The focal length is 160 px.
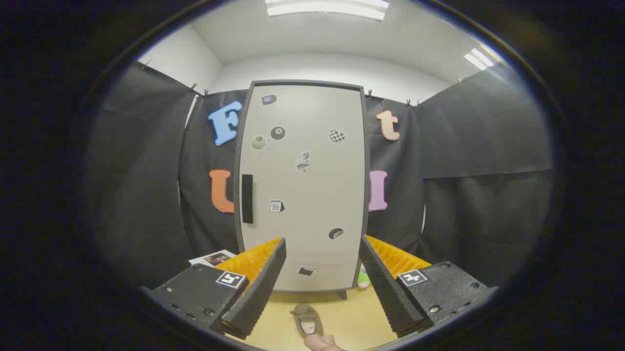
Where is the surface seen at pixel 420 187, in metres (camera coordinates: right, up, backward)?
(0.732, -0.087, -0.936)

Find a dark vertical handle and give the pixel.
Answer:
(247, 198)

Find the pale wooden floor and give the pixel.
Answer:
(351,317)

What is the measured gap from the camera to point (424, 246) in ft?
2.735

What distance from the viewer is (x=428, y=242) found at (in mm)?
801

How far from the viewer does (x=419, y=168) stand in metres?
0.937

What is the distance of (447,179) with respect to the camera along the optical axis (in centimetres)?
70.7

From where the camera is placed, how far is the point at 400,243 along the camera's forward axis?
94.7 centimetres

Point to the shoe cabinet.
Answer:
[302, 185]

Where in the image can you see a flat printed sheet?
(213, 258)

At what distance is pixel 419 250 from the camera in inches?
33.99

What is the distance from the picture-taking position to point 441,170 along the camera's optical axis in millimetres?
732

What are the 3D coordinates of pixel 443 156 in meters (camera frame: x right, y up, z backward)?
(0.763, 0.143, -0.714)

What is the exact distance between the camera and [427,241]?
0.816 metres
